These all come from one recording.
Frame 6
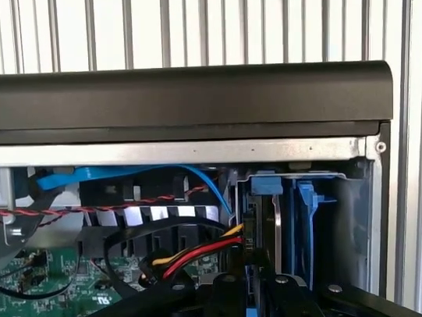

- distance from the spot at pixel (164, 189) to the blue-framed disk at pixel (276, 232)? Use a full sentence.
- Measured in 3D, the distance from the spot at pixel (164, 189) to the blue-framed disk at pixel (276, 232) is 8.9 cm.
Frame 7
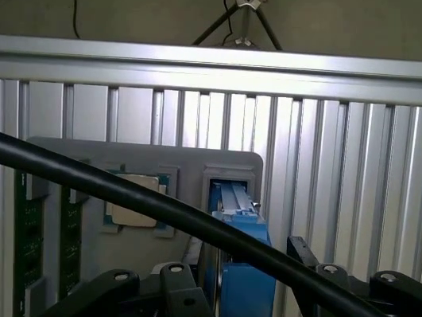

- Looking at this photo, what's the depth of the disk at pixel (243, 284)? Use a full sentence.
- The scene depth at the disk at pixel (243, 284) is 11.1 cm.
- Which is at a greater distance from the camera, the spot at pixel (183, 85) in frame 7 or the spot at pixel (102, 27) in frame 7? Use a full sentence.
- Of the two, the spot at pixel (183, 85) in frame 7 and the spot at pixel (102, 27) in frame 7, the farther is the spot at pixel (102, 27) in frame 7.
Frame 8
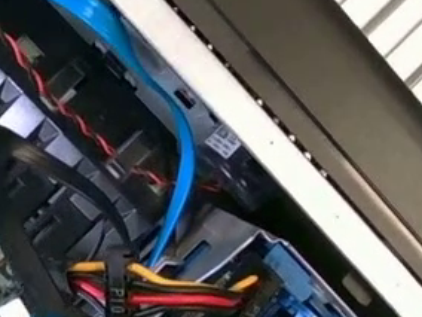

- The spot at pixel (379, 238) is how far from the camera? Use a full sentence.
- The scene depth at the spot at pixel (379, 238) is 17.4 cm.
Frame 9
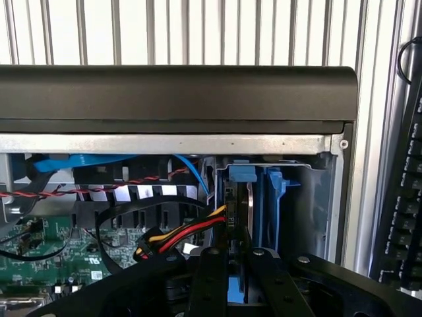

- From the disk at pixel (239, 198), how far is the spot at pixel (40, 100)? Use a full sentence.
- A straight line from the disk at pixel (239, 198) to the spot at pixel (40, 100) would be 12.7 cm long.
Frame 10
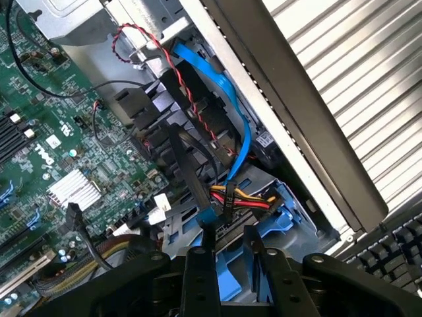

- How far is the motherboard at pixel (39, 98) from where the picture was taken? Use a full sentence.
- From the viewpoint of this photo, the motherboard at pixel (39, 98) is 29.1 cm away.
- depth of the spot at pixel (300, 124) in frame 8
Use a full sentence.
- The spot at pixel (300, 124) in frame 8 has a depth from the camera of 16.8 cm.
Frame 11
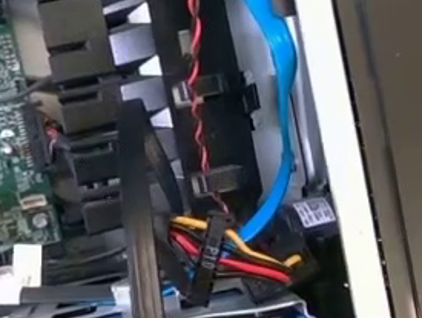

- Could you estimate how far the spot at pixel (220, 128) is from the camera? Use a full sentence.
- The camera is separated from the spot at pixel (220, 128) by 24.2 cm.
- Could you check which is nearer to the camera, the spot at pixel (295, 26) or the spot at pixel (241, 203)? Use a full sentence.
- Comparing the spot at pixel (295, 26) with the spot at pixel (241, 203), the nearer to the camera is the spot at pixel (295, 26).
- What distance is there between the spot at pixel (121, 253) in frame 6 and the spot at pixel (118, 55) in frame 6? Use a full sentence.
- Taking depth into account, the spot at pixel (121, 253) in frame 6 and the spot at pixel (118, 55) in frame 6 are 21.0 cm apart.
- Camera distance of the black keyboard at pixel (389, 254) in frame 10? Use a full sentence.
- Looking through the camera, the black keyboard at pixel (389, 254) in frame 10 is about 37.1 cm away.
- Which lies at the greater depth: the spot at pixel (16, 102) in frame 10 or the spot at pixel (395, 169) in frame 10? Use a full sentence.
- For the spot at pixel (16, 102) in frame 10 versus the spot at pixel (395, 169) in frame 10, the deeper object is the spot at pixel (395, 169) in frame 10.
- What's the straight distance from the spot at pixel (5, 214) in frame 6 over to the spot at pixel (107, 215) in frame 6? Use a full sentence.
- Going straight from the spot at pixel (5, 214) in frame 6 to the spot at pixel (107, 215) in frame 6 covers 7.4 cm.
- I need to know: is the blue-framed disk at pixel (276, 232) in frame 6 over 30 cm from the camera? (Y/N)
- N
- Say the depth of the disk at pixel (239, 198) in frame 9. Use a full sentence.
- The disk at pixel (239, 198) in frame 9 lies at roughly 16.8 cm from the camera.
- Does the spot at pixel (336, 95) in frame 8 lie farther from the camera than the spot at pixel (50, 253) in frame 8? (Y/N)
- N
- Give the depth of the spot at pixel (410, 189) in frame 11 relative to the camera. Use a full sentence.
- The spot at pixel (410, 189) in frame 11 appears at a camera distance of 18.3 cm.
